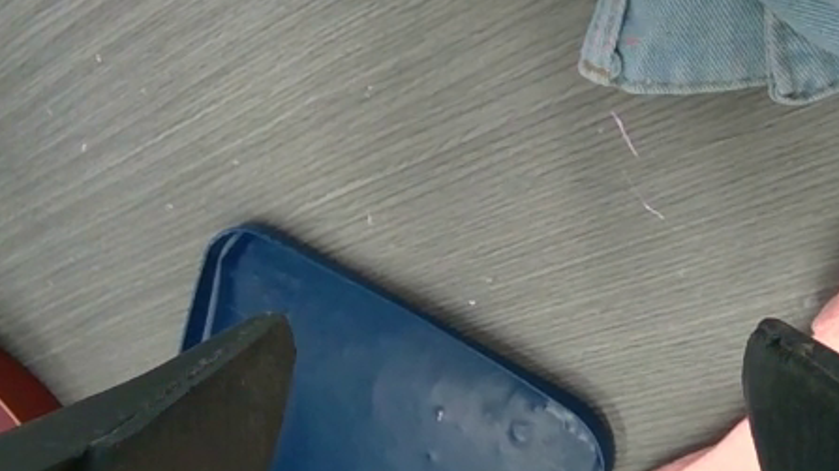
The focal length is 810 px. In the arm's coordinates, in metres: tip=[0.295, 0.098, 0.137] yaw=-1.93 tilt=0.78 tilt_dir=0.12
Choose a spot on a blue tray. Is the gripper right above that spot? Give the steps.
Blue tray: at (440, 470)
Where the gripper would land: (680, 220)
Gap right in the image ~ -0.092 m
Gap up in the image ~ -0.106 m
Image right, in the arm's axes = (cos(yaw), sin(yaw)) = (cos(-1.93), sin(-1.93)) = (-0.352, -0.936)
Image up, in the arm's axes = (-sin(yaw), cos(yaw)) = (0.936, -0.352)
Move = gap right * image right + gap up * image up = -0.092 * (-0.352, -0.936) + (-0.106) * (0.936, -0.352) = (-0.067, 0.123) m
New position = tip + move = (0.295, 0.098) + (-0.067, 0.123) = (0.228, 0.221) m
Length of the move = sqrt((-0.067)**2 + 0.123**2) = 0.140 m
Lined up (within 0.02 m)? 0.140 >= 0.02, so no
